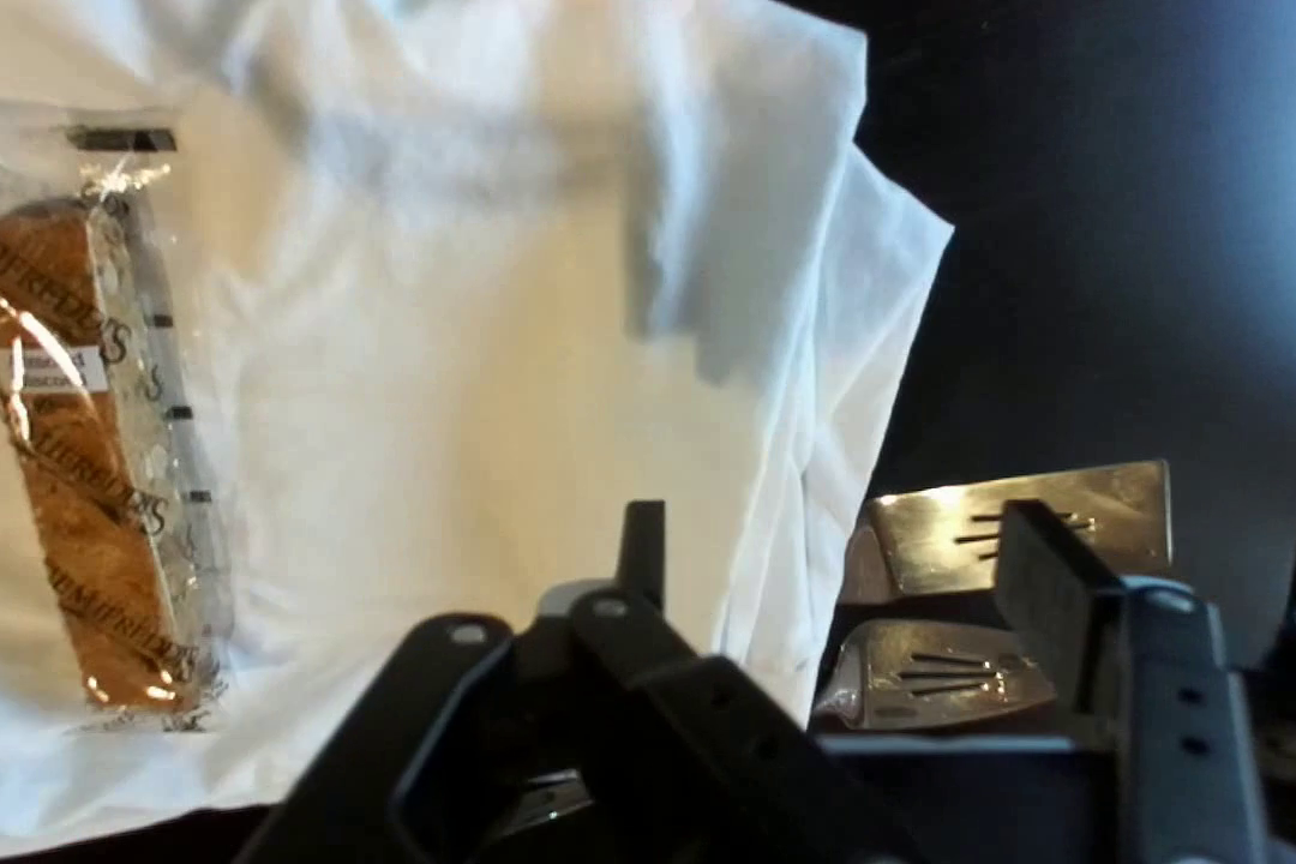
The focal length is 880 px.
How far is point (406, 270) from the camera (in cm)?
21.7
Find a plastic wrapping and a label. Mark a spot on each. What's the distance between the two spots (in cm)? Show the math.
Plastic wrapping: at (51, 202), depth: about 18.8 cm
Label: at (45, 379), depth: about 19.0 cm
Difference across the image: about 3.8 cm
Depth difference = 19.0 - 18.8 = 0.2 cm
Distance = sqrt(difference across the image^2 + depth difference^2) = sqrt(3.8^2 + 0.2^2) = 3.8 cm
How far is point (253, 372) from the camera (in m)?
0.219
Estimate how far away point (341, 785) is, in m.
0.088
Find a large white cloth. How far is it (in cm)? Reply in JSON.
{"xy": [562, 259], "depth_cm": 22.9}
